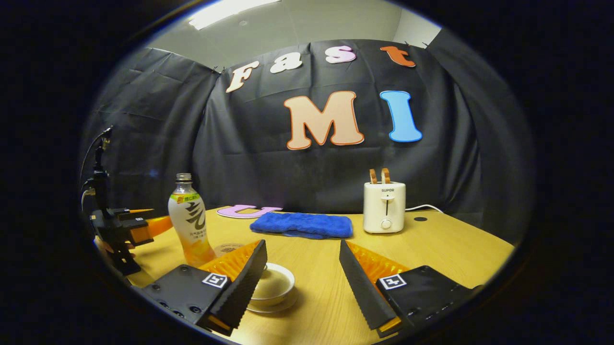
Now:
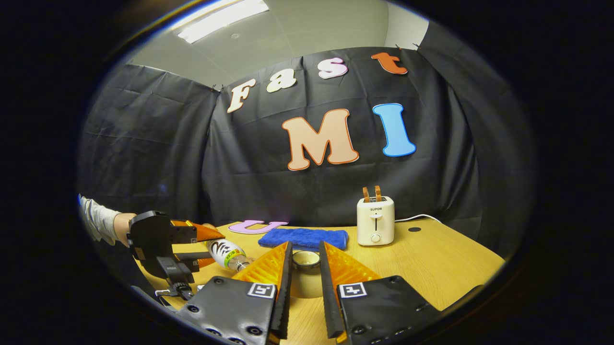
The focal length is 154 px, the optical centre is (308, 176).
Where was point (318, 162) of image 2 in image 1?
[321, 142]
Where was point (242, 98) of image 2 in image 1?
[243, 79]
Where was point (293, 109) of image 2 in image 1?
[297, 89]
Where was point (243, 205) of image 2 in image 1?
[234, 188]
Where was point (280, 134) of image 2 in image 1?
[281, 113]
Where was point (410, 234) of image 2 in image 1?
[418, 223]
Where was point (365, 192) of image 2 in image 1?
[372, 173]
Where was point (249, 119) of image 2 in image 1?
[249, 98]
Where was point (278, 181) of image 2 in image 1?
[275, 162]
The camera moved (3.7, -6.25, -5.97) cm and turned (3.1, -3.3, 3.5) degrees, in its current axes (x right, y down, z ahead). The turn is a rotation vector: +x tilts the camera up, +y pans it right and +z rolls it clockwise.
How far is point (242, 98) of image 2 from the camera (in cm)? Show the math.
Same point in image 1: (243, 79)
Lens distortion: too large to triangulate
Depth: about 106.7 cm
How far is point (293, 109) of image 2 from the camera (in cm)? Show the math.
Same point in image 1: (297, 89)
Lens distortion: too large to triangulate
Depth: about 85.7 cm
